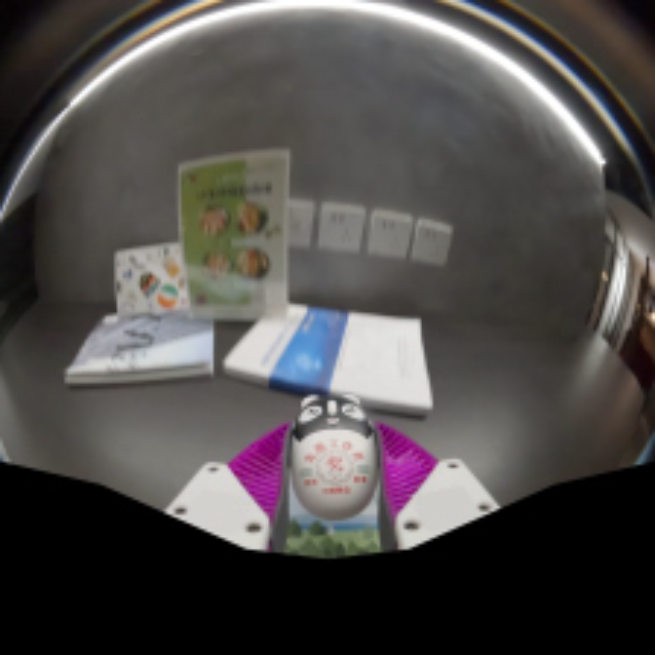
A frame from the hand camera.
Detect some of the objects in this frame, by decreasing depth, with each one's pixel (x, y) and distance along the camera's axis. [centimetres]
white wall socket: [434, 238], 50.5 cm
white wall socket: [390, 232], 49.9 cm
white wall socket: [340, 226], 48.8 cm
white wall socket: [299, 211], 47.0 cm
white patterned card: [147, 279], 46.3 cm
white blue book: [381, 361], 39.6 cm
green menu sign: [235, 209], 39.1 cm
grey white book: [121, 349], 34.4 cm

